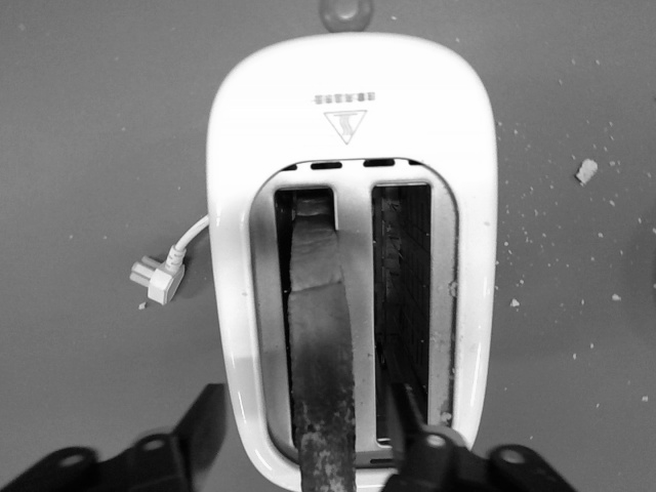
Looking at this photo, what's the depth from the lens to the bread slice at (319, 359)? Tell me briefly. Roughly 116 mm from the viewpoint.
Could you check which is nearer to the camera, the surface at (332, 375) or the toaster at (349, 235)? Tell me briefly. The surface at (332, 375) is the nearer one.
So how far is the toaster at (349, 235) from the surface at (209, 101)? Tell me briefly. Just about 202 mm.
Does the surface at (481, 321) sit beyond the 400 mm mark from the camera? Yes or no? no
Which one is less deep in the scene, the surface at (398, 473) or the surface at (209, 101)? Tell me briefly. The surface at (398, 473) is closest.
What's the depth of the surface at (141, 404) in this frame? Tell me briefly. Around 370 mm.
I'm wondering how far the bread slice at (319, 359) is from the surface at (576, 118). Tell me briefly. Around 309 mm.
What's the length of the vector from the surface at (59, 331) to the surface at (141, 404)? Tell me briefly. ~99 mm
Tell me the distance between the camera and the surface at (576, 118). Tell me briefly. Looks like 311 mm.
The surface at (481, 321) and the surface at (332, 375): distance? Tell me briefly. Somewhere around 92 mm.
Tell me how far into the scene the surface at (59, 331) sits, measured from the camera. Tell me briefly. The surface at (59, 331) sits about 352 mm away.
